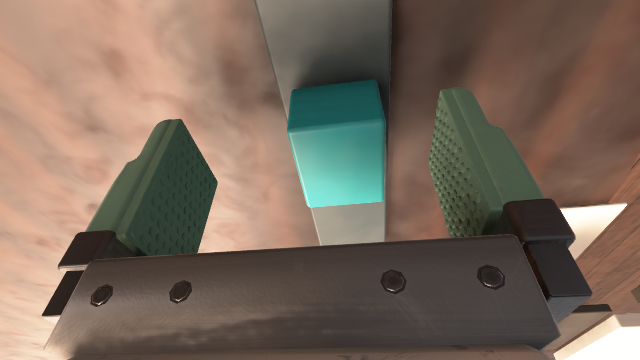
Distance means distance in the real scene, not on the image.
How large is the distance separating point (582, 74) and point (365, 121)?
0.357ft

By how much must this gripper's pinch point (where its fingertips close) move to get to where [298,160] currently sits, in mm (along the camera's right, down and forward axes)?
(-6, 7, 3)

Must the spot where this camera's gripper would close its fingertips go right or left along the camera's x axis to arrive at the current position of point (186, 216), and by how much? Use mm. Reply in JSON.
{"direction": "left", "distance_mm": 47}

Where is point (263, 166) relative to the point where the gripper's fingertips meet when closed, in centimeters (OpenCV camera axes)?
(-3.1, 0.7, 6.0)

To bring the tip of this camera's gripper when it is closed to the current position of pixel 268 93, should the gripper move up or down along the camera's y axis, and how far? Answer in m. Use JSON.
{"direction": "up", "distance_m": 0.026}

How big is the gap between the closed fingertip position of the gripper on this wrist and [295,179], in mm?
72

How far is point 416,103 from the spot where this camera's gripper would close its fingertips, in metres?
0.061

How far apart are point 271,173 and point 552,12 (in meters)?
0.152

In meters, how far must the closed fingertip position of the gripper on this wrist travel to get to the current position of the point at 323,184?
0.023

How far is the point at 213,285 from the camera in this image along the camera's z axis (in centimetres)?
6.6

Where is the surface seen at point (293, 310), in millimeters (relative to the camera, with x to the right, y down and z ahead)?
(-5, 25, 60)

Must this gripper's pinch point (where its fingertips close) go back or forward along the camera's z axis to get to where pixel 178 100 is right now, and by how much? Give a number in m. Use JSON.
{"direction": "forward", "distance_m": 0.026}

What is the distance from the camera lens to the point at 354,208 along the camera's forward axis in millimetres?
208

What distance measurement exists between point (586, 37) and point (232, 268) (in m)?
0.164

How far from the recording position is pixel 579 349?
223 mm

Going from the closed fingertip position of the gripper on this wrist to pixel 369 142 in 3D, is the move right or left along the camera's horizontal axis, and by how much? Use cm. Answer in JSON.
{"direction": "right", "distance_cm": 2.2}

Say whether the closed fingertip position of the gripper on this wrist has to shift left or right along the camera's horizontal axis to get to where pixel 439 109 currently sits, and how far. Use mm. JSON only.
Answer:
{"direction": "right", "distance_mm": 45}

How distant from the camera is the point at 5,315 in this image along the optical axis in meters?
0.379

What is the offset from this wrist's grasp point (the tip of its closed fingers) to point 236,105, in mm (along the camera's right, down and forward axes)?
(-38, -21, 28)

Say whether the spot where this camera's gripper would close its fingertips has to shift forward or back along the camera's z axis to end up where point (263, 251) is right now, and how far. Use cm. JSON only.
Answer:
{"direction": "back", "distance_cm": 6.1}
